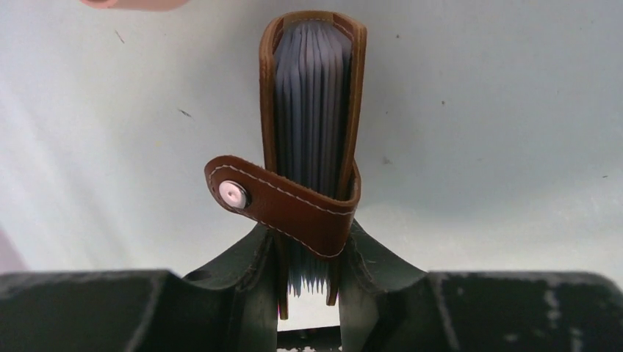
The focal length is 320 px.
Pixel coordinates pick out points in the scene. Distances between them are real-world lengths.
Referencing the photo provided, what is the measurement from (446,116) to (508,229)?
0.183ft

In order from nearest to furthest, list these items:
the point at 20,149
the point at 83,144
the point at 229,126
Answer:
the point at 229,126, the point at 83,144, the point at 20,149

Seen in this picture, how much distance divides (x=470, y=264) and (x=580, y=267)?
4.1cm

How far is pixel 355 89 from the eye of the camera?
3.70 inches

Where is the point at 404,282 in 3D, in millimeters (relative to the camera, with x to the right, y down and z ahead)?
(20, 23, 67)

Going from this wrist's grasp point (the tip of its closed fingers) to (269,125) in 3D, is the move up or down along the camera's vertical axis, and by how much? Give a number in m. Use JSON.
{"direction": "up", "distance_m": 0.033}

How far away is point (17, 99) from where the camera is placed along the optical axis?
12.45 inches

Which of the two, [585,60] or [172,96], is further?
[172,96]

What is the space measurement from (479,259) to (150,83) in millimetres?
222

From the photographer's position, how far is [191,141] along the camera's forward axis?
21.1 centimetres

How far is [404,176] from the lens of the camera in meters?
0.15

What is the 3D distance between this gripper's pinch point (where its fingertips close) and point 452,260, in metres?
0.07

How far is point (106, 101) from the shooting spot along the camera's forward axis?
24.2 centimetres

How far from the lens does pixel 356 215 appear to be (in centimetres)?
16.9

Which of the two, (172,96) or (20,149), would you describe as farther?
(20,149)

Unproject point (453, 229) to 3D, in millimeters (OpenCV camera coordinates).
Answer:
(65, 25, 146)

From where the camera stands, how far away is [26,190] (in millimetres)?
389

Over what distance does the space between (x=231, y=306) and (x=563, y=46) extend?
0.427ft

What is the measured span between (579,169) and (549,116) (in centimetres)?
2.2

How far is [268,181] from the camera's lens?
84 millimetres

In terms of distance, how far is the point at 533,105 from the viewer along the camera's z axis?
116 mm

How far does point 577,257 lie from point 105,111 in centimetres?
30.9

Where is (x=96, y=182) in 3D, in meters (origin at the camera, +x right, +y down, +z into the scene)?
(-0.204, 0.005, 0.295)

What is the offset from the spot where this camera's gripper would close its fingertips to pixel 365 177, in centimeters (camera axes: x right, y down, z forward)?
(2.8, -1.8, 0.9)

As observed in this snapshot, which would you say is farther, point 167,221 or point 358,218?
point 167,221

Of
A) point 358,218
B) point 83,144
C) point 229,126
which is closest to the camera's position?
point 358,218

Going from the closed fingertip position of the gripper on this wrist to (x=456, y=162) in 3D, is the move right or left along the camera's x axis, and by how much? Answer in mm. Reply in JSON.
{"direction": "right", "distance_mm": 63}
